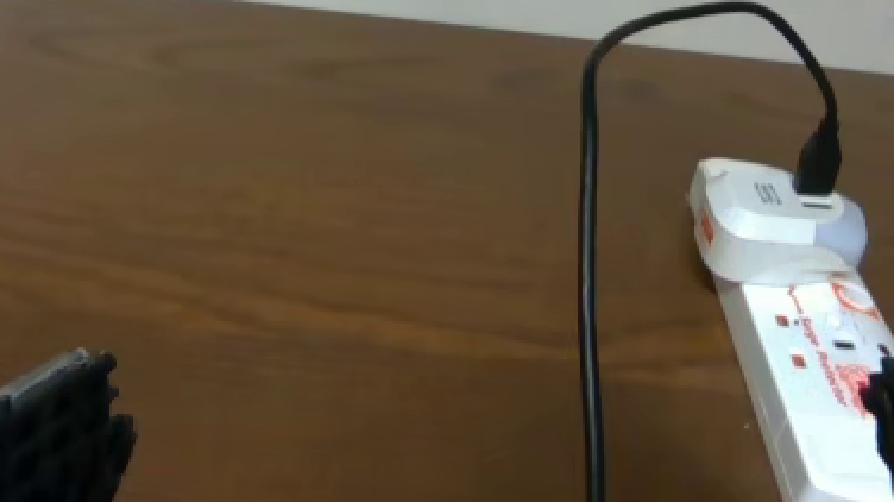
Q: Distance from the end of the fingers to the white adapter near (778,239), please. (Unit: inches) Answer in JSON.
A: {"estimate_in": 10.6}
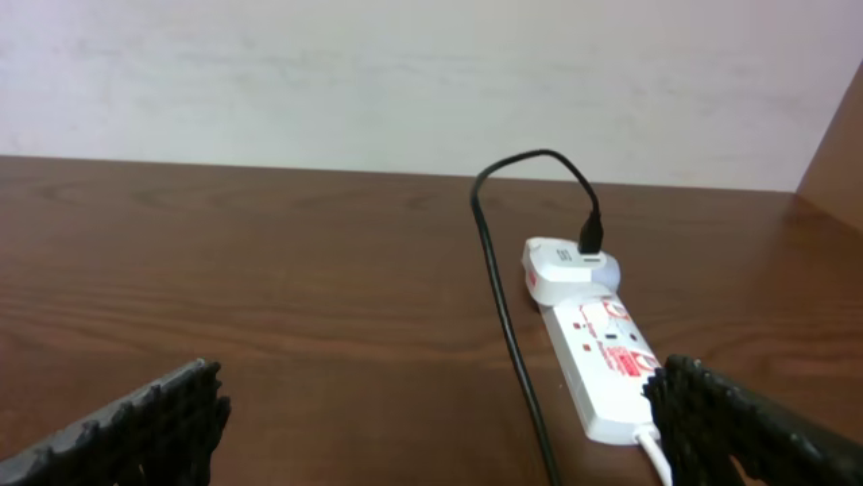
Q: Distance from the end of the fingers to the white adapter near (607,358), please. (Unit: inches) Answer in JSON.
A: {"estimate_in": 9.5}
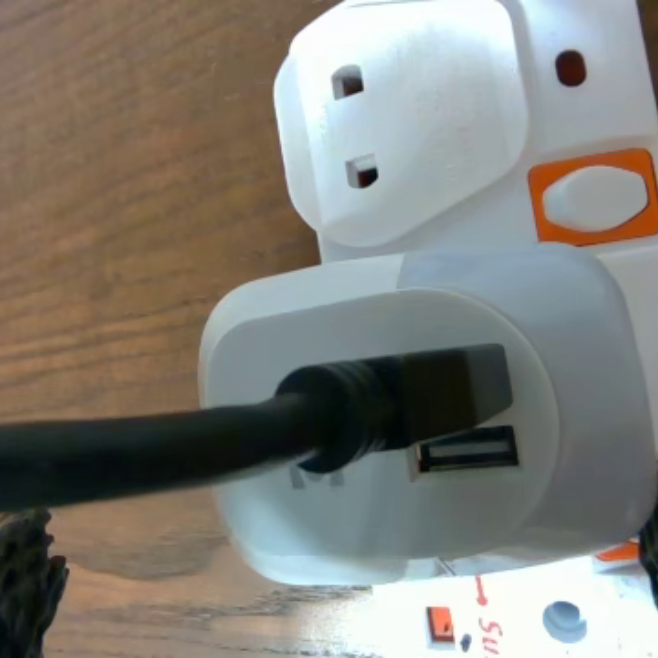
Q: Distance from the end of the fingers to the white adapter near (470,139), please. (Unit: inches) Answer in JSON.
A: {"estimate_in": 2.9}
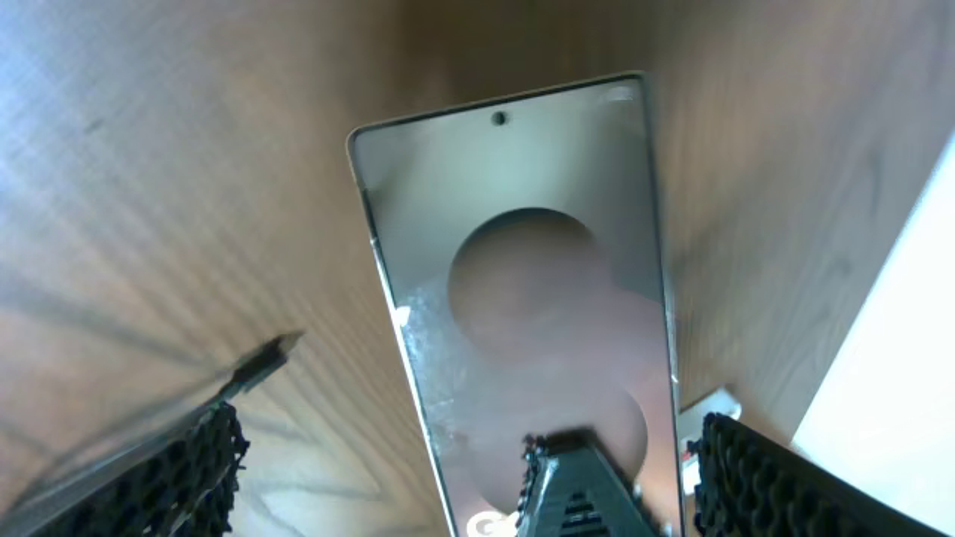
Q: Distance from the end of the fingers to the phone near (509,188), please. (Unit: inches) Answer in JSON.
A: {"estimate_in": 2.4}
